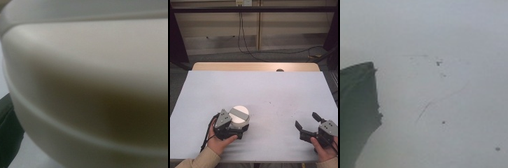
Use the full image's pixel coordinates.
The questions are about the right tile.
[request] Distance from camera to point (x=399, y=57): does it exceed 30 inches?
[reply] no
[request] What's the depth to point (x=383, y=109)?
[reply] 24.4 centimetres.
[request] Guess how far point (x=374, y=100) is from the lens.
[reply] Its depth is about 10.2 centimetres.
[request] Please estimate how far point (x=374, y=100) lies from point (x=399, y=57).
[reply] Just about 21.8 centimetres.
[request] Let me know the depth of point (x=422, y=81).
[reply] Somewhere near 27.2 centimetres.
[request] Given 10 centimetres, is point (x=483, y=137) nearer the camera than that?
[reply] no
